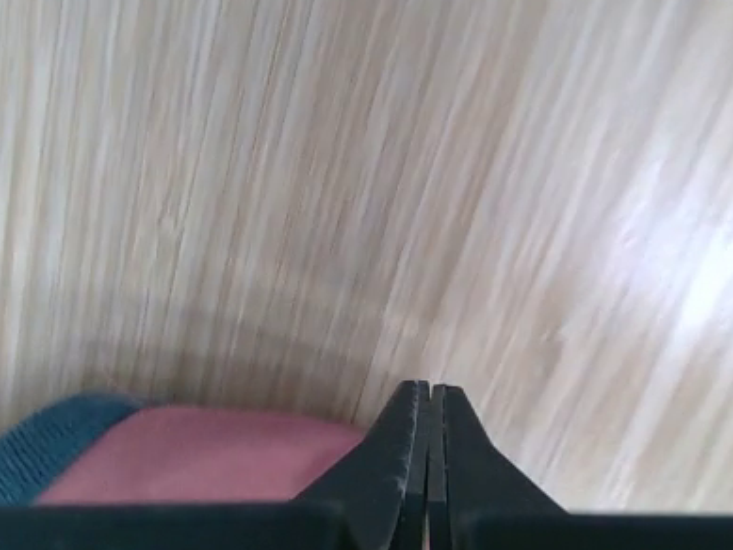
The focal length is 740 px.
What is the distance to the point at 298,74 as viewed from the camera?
0.512ft

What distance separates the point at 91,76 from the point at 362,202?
63 mm

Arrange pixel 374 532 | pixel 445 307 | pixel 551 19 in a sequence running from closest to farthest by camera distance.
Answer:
pixel 374 532
pixel 551 19
pixel 445 307

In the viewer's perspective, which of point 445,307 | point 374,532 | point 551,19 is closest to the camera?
point 374,532

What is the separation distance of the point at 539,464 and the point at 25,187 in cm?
13.4

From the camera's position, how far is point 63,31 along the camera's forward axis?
16.2 centimetres

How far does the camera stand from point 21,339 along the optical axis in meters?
0.186

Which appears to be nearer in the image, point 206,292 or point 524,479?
point 524,479

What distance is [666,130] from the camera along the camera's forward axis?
0.146 meters

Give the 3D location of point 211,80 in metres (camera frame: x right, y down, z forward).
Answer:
(-0.032, -0.040, 0.159)

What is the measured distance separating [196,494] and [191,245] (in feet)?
0.179

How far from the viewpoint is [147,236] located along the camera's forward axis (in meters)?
0.172

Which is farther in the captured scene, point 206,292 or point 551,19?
point 206,292

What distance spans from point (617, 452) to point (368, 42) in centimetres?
10.7

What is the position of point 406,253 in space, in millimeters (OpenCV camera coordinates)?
(9, -5, 163)

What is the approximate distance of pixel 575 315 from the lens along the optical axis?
0.160 m

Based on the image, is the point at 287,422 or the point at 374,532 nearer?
the point at 374,532

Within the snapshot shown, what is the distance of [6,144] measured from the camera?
172 mm

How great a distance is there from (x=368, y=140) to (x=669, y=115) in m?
0.062

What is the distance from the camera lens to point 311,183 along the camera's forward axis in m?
0.162

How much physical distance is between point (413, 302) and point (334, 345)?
2.1cm

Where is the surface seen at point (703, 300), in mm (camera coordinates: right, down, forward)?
(73, 5, 154)

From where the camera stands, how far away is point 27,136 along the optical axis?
0.558 ft
